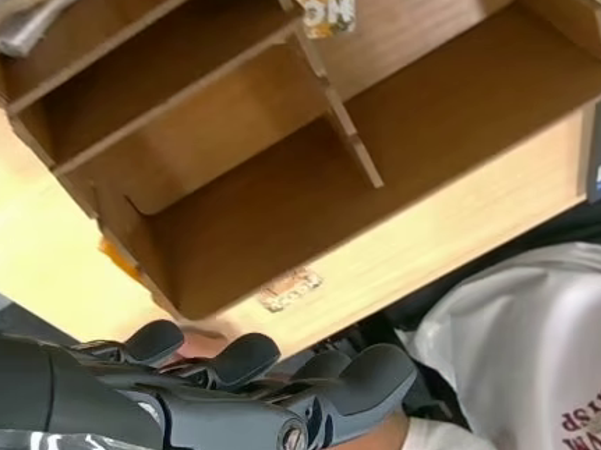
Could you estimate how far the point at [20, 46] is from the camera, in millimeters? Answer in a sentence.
Along the camera's viewing axis, the point at [20, 46] is 194 millimeters out.

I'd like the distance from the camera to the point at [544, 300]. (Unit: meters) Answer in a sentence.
From the lens, the point at [544, 300] is about 0.83 meters away.

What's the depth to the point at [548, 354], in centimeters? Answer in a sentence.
The depth of the point at [548, 354] is 80 centimeters.

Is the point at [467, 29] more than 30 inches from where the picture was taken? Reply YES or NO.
NO

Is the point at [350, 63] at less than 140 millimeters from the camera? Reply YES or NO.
NO

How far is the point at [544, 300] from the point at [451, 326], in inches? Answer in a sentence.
Measured point to point, the point at [544, 300] and the point at [451, 326] are 6 inches apart.

